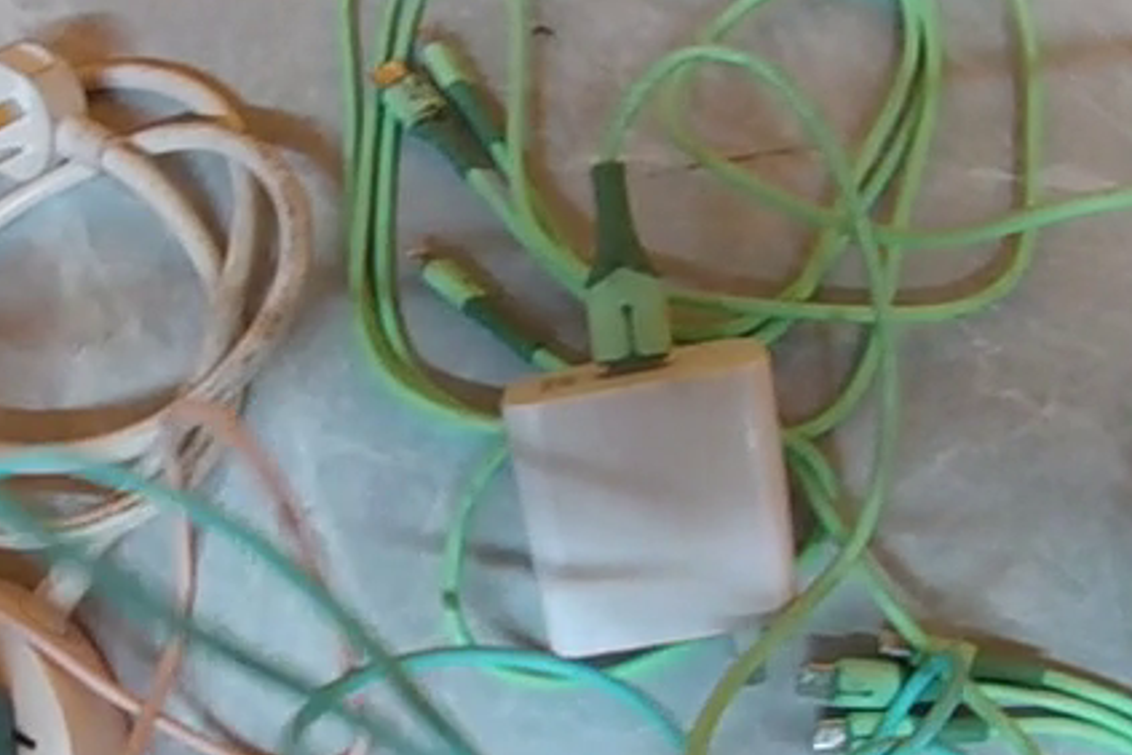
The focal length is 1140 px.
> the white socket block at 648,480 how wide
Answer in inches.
About 1.9 in, judging by the image.
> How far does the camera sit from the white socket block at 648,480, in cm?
It's roughly 19.9 cm from the lens.
